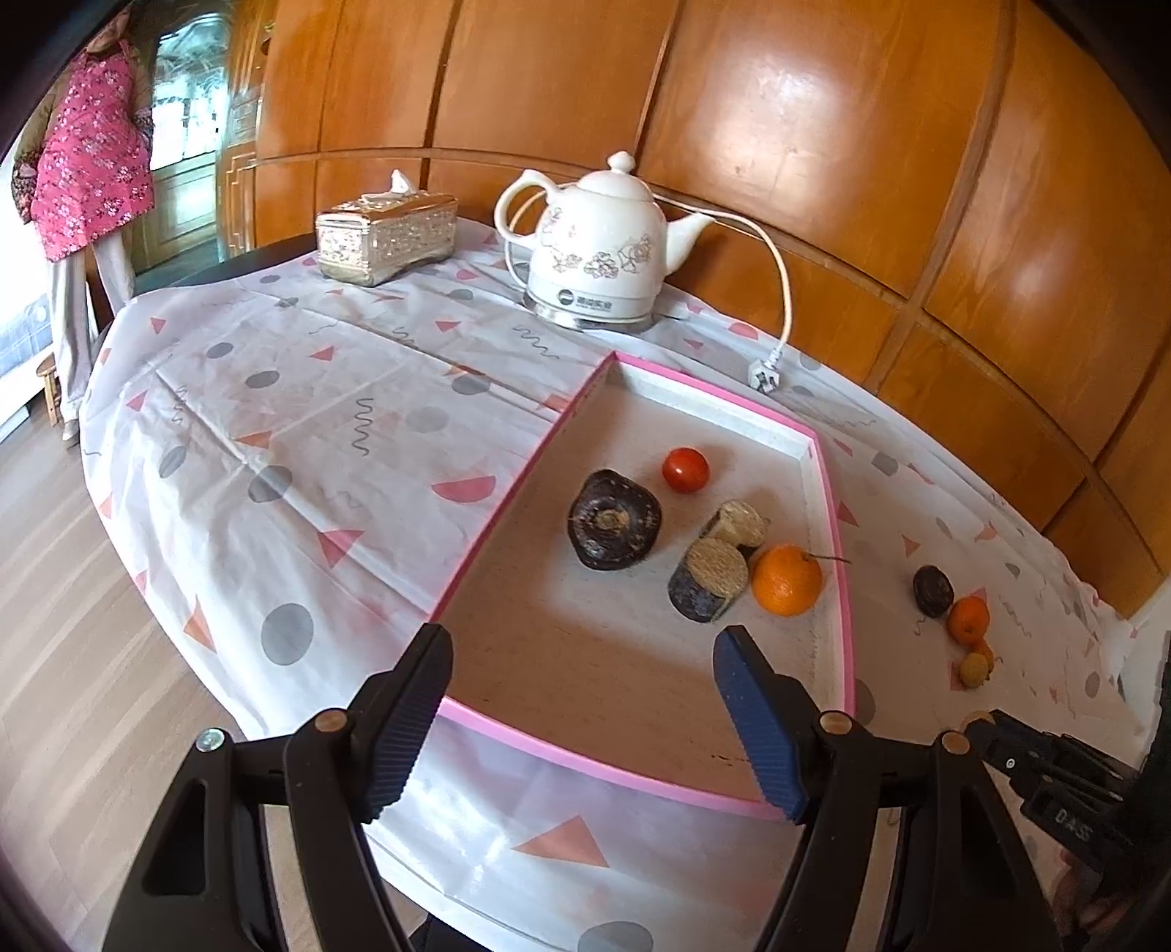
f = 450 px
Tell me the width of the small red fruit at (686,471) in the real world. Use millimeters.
30 mm
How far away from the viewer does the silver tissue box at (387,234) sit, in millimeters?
427 mm
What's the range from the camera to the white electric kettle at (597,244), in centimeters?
38.0 cm
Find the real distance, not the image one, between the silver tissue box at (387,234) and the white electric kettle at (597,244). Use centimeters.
26.1 cm
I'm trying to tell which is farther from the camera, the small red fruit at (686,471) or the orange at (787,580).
The small red fruit
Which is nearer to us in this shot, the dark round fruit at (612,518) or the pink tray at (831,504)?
The dark round fruit
